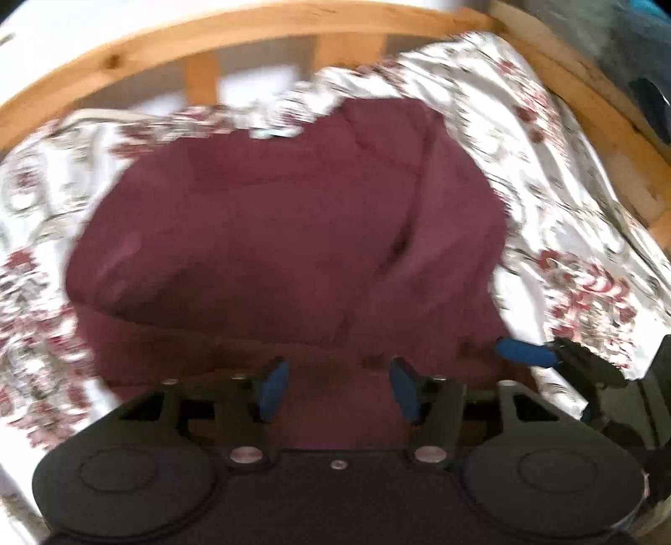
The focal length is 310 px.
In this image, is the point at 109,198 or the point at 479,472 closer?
the point at 479,472

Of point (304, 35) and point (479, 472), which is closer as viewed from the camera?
point (479, 472)

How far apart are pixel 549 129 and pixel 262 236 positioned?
17.47 inches

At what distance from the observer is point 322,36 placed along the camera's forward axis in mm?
333

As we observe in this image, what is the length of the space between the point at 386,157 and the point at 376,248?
118 mm

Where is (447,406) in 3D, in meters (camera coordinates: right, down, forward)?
(0.031, 0.033, 0.081)

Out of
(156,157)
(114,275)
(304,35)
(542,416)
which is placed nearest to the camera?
(542,416)

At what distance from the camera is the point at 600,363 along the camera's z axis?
19.9 cm

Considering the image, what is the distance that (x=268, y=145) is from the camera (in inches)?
12.69

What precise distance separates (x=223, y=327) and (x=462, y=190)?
0.290m

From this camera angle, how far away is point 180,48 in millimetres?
253

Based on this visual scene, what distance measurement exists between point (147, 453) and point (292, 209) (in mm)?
264

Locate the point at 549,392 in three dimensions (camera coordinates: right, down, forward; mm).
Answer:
(231, 112, 274)

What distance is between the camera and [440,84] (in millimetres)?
352

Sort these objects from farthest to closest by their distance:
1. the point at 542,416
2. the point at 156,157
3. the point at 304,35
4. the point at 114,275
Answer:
1. the point at 304,35
2. the point at 156,157
3. the point at 114,275
4. the point at 542,416

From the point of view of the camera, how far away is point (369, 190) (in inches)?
12.32

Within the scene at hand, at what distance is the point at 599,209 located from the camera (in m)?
0.344

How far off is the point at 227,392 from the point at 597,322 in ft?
1.352

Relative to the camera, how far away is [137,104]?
294 millimetres

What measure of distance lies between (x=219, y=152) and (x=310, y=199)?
12.4 centimetres

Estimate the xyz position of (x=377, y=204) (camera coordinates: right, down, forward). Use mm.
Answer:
(39, -87, 311)

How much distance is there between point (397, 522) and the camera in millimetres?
41

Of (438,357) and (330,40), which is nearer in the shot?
(438,357)
